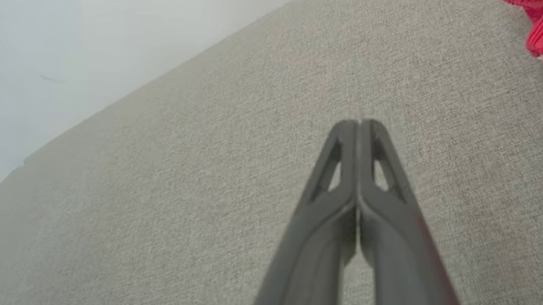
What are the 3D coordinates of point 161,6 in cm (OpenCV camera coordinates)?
(-15.2, -20.4, 64.9)

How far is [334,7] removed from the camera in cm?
34.5

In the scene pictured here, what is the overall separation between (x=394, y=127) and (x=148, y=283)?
170mm

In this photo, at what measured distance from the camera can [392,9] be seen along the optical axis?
0.29 meters

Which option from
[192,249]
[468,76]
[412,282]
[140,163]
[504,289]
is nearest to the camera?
[412,282]

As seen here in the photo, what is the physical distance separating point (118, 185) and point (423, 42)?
0.866 ft

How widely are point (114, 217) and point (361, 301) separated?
227mm

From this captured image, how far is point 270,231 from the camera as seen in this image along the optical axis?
0.25 metres

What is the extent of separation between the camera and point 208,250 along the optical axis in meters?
0.27

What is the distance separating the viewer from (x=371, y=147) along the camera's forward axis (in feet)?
0.29

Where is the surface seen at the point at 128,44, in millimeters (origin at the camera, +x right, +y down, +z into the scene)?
(-211, -164, 712)

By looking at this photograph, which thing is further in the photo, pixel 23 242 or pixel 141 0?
pixel 141 0

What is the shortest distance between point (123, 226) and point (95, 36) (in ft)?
1.50

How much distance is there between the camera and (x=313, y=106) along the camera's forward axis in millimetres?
277

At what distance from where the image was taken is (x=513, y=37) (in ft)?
0.66

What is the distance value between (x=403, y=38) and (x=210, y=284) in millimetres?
174

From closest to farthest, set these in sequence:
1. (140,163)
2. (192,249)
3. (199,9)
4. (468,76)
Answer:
1. (468,76)
2. (192,249)
3. (140,163)
4. (199,9)

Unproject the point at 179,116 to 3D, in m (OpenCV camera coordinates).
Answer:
(-0.075, -0.030, 0.396)

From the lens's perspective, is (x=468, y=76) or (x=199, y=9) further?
(x=199, y=9)

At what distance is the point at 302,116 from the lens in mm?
279

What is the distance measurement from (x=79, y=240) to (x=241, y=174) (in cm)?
16.0

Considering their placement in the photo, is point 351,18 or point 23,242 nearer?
point 351,18

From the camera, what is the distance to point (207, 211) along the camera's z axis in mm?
290
